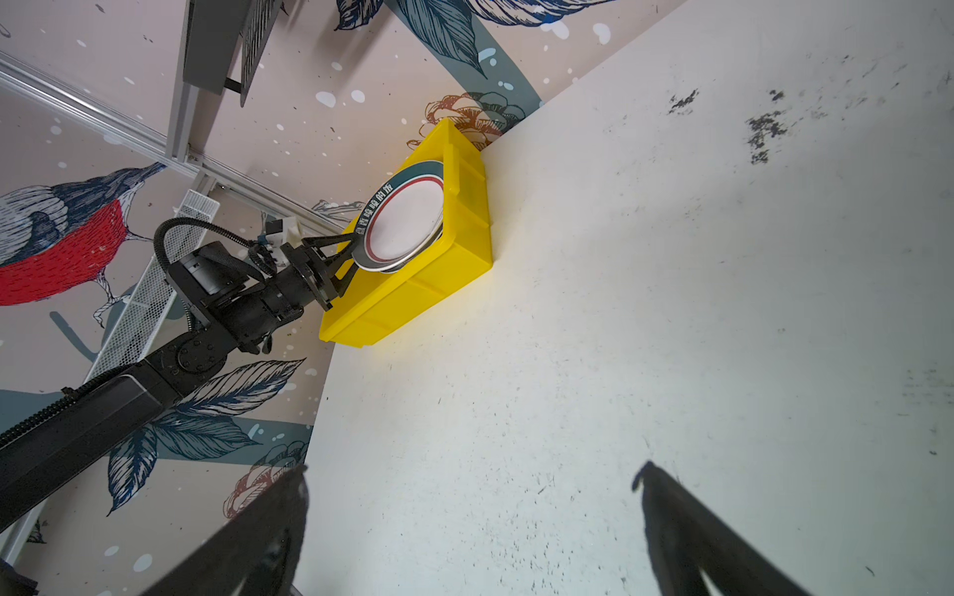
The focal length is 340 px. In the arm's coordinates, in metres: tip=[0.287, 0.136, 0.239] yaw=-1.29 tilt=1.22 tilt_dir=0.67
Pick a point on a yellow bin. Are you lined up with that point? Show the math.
Yellow bin: pixel (385, 299)
Spot straight below the gripper: (710, 508)
Offset right in the picture ≈ -0.327 m
Offset up in the picture ≈ 0.269 m
Picture right, in the arm's axes = (cos(yaw), sin(yaw)) = (cos(-1.29), sin(-1.29)) = (0.277, -0.961)
Picture up, in the arm's axes = (-sin(yaw), cos(yaw)) = (0.961, 0.277)
Move = offset right · picture right + offset up · picture up = -0.327 · (0.277, -0.961) + 0.269 · (0.961, 0.277) = (0.168, 0.389) m
Target = tip + move = (0.287, 0.136) + (0.168, 0.389) = (0.455, 0.525) m
Length of the move = √(0.168² + 0.389²) = 0.424 m
Lined up (within 0.02 m)? 0.424 ≥ 0.02, so no
